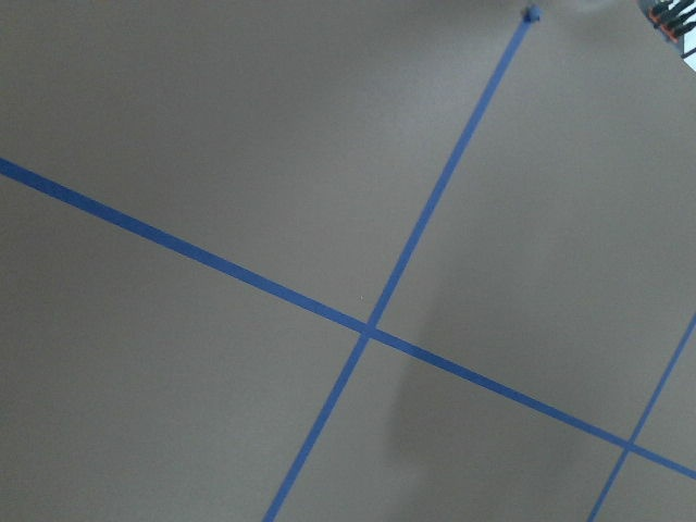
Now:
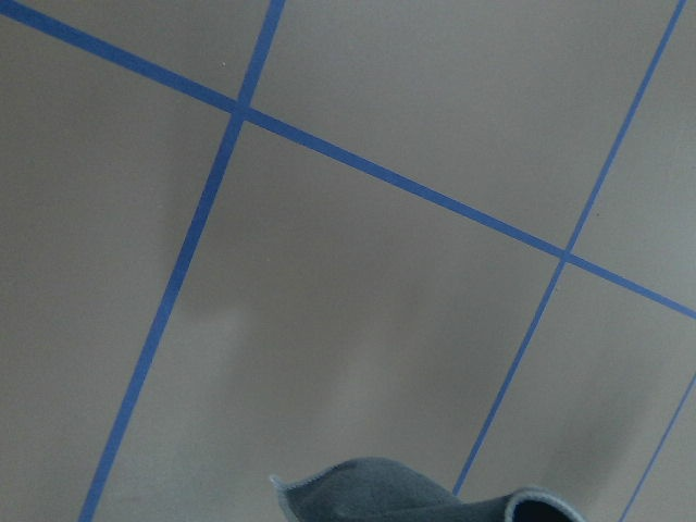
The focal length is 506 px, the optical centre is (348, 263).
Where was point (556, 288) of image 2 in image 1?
[619, 475]
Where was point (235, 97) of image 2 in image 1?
[366, 321]
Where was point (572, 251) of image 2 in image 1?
[635, 442]
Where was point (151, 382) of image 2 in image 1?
out of view
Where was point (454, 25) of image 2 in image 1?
[541, 261]
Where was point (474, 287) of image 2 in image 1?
[544, 473]
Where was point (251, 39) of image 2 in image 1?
[384, 279]
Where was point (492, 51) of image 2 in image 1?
[572, 279]
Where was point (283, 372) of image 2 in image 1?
out of view
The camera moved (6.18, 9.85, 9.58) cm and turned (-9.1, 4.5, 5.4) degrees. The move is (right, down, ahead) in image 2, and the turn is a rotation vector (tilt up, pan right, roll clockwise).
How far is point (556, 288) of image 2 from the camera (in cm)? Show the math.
In image 1: (619, 475)
Lens distortion: small
Without the rotation = (619, 475) rotated by (9.1, -4.5, -5.4) degrees = (572, 358)
Parallax in y = 358 - 288 = 70 px
Pixels from centre = 358 - 263 = 95 px
Depth = (focal length * move down - pixels from centre * move ahead) / parallax = (506 * 9.85 - 95 * 9.58) / 70 = (4984.1 - 910.1) / 70 = 4074 / 70 = 58.2 cm
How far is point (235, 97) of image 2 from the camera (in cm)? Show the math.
In image 1: (366, 321)
Lens distortion: small
Without the rotation = (366, 321) rotated by (9.1, -4.5, -5.4) degrees = (328, 240)
Parallax in y = 240 - 97 = 143 px
Pixels from centre = 240 - 263 = -23 px
Depth = (focal length * move down - pixels from centre * move ahead) / parallax = (506 * 9.85 - (-23) * 9.58) / 143 = (4984.1 - (-220.34)) / 143 = 5204.44 / 143 = 36.4 cm
